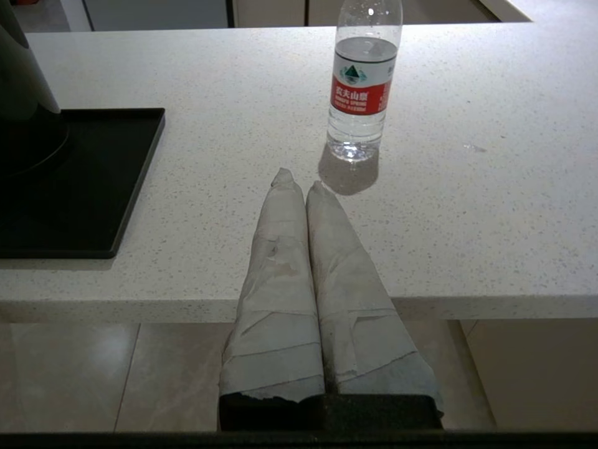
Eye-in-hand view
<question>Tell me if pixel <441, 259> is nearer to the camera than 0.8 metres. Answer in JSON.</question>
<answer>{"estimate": true}</answer>
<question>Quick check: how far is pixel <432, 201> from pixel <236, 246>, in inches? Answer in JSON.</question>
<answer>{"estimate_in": 8.1}</answer>
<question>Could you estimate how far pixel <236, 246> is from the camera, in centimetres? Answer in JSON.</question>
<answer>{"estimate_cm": 37.3}</answer>
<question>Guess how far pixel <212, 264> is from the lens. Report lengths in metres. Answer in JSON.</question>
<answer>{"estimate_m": 0.357}</answer>
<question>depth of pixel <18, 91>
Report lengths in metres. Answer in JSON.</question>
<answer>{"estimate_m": 0.392}</answer>
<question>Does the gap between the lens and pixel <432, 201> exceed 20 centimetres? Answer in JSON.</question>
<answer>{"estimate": true}</answer>
